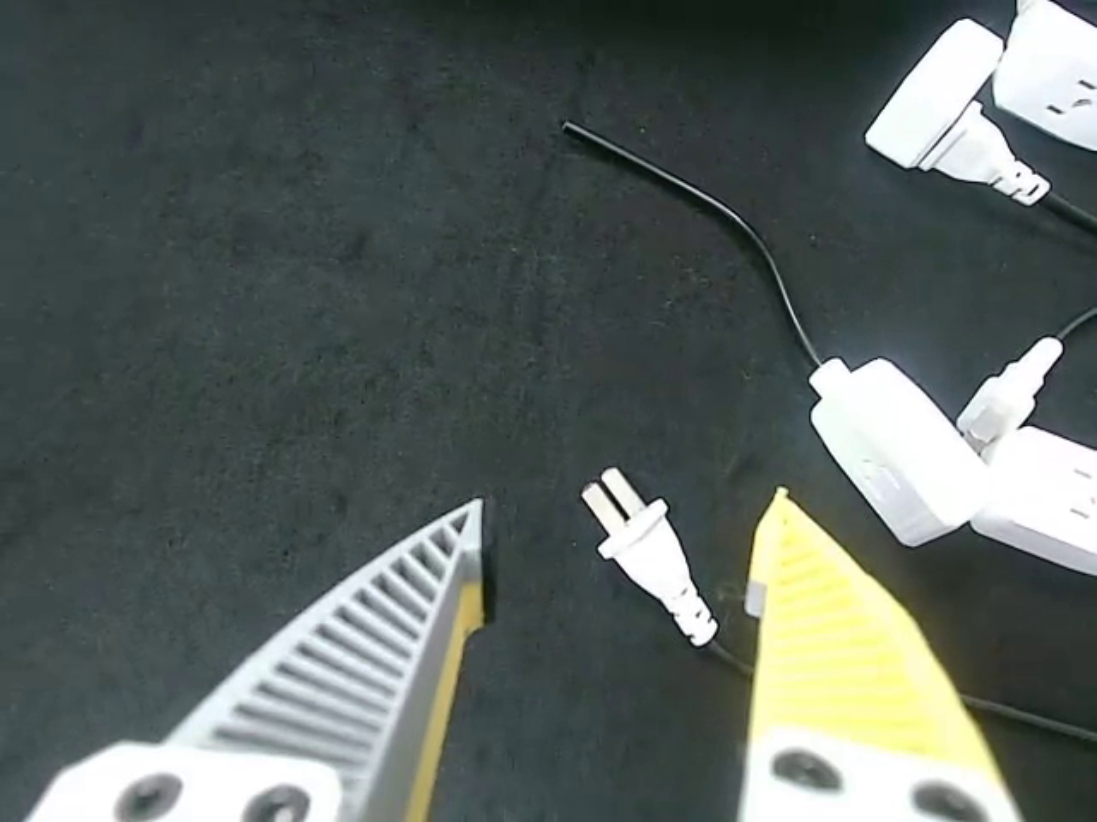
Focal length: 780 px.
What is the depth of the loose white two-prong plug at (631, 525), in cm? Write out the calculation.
Actual size ≈ 4.5 cm
Endpoints: (607, 469), (670, 615)
Apparent size = sqrt((670 - 607)^2 + (615 - 469)^2) = 159 px
Depth = focal length * actual size / apparent size = 780 * 4.5 / 159 = 22.1 cm
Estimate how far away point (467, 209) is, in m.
0.27
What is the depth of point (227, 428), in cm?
23.8
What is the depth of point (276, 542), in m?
0.23
